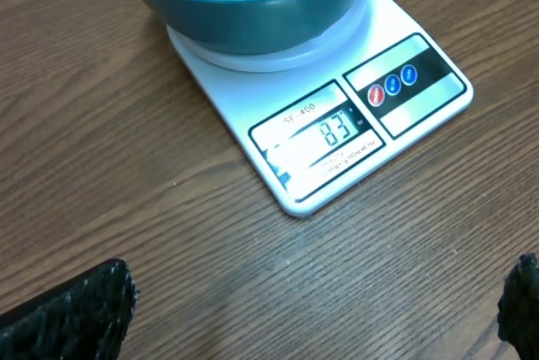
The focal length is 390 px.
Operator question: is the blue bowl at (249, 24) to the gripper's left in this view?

yes

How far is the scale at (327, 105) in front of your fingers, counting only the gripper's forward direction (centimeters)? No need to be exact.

16 cm

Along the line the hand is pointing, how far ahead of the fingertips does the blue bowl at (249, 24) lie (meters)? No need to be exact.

0.13 m

